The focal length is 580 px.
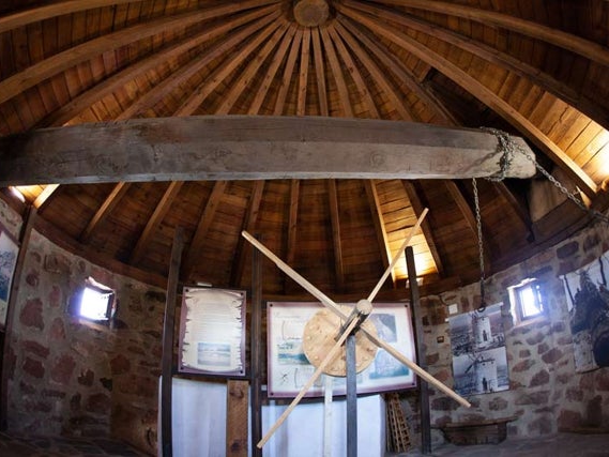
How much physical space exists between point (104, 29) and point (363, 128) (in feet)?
10.2

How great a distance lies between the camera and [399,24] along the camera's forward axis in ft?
22.7

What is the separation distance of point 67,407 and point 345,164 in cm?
453

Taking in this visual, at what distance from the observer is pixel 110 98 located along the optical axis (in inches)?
282

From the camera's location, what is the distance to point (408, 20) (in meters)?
6.71

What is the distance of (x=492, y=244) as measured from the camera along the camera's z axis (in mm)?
8489

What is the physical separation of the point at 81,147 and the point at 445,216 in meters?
5.58

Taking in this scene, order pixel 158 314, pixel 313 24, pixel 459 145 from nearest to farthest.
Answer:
pixel 459 145, pixel 313 24, pixel 158 314

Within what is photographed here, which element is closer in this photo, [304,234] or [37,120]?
[37,120]

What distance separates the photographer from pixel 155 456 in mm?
7350

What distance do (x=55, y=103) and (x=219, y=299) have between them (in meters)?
3.29

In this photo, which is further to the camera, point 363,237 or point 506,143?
point 363,237

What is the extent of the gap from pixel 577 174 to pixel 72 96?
19.4 ft

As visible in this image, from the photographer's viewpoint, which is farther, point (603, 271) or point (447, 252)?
point (447, 252)

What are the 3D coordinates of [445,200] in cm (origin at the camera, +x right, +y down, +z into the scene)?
(216, -43, 891)

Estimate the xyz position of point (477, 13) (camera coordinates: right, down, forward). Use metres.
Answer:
(1.84, -2.28, 6.17)

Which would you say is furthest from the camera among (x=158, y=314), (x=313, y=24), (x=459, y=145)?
(x=158, y=314)

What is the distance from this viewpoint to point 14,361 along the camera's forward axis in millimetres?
6373

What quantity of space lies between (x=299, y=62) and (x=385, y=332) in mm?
3934

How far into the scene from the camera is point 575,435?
6.25 metres

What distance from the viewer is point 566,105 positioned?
22.4ft

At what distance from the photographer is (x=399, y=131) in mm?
5607

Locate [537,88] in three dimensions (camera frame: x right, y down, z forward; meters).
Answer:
(2.76, -1.66, 6.91)
